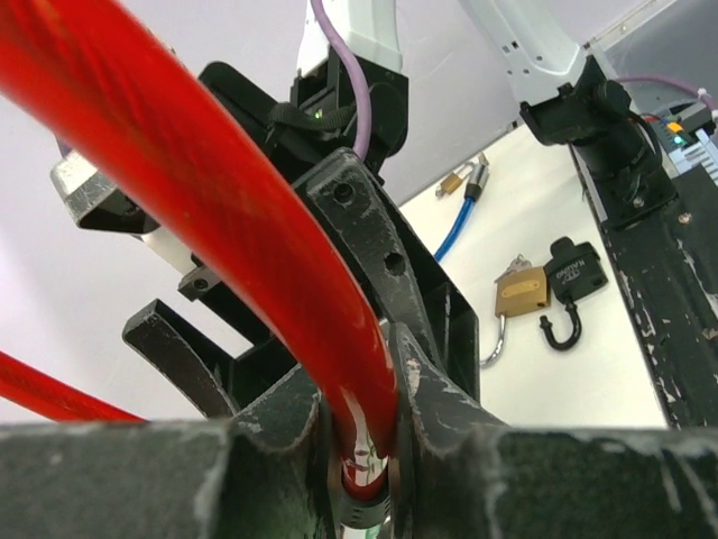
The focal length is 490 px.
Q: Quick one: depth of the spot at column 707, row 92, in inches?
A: 20.8in from the camera.
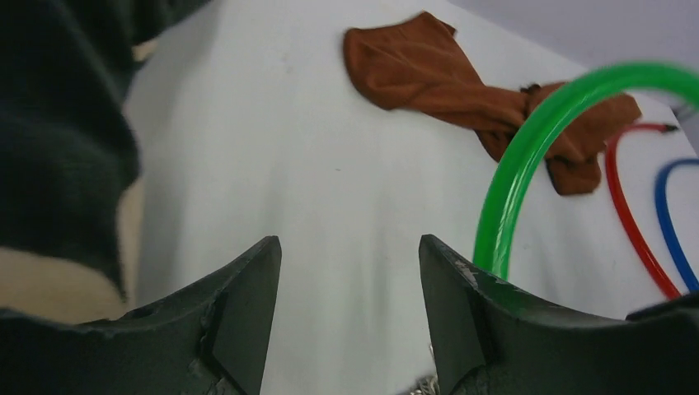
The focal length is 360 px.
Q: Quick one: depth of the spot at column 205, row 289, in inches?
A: 3.6in from the camera.
